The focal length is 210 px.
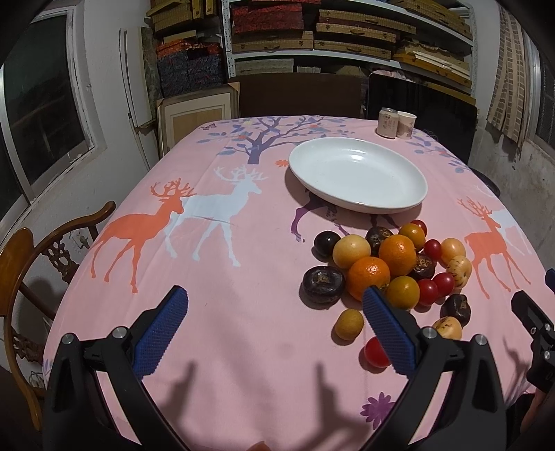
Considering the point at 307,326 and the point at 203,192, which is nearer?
the point at 307,326

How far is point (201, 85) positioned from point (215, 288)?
161.5 cm

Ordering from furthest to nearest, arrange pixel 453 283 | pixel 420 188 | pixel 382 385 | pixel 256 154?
pixel 256 154, pixel 420 188, pixel 453 283, pixel 382 385

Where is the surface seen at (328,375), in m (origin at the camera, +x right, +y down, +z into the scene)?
(0.047, 0.125, 0.147)

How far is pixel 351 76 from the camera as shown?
1076mm

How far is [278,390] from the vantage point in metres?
0.140

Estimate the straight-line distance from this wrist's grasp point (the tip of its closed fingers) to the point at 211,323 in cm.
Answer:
10.1

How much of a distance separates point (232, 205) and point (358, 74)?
1.463 m

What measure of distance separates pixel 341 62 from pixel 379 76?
0.298 metres

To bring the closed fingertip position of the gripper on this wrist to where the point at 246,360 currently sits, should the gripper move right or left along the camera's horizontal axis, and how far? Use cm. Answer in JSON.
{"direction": "left", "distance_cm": 2.5}

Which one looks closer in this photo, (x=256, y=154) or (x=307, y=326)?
(x=307, y=326)

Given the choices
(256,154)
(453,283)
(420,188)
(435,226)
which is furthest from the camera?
(256,154)

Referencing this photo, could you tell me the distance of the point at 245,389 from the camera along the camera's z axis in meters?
0.141

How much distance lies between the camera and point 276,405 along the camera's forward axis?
0.129 metres

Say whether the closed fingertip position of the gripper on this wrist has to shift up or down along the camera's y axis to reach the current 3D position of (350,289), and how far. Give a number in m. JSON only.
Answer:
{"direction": "down", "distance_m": 0.023}

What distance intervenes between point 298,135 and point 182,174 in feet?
1.080

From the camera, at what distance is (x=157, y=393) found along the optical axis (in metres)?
0.128

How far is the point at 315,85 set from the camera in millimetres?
1154

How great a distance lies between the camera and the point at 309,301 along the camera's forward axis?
0.206 meters

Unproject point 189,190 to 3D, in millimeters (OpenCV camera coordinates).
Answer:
(-151, -68, 354)

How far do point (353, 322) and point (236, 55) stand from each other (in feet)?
5.154

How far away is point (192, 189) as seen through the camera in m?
0.354

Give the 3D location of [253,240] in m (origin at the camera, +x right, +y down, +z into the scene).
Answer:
(-0.026, 0.015, 0.269)

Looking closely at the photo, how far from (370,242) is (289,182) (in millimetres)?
184

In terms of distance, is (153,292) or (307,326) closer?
(307,326)

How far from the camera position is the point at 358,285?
0.184 metres

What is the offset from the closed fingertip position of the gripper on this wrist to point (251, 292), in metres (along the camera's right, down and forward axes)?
(-0.024, 0.032, 0.083)
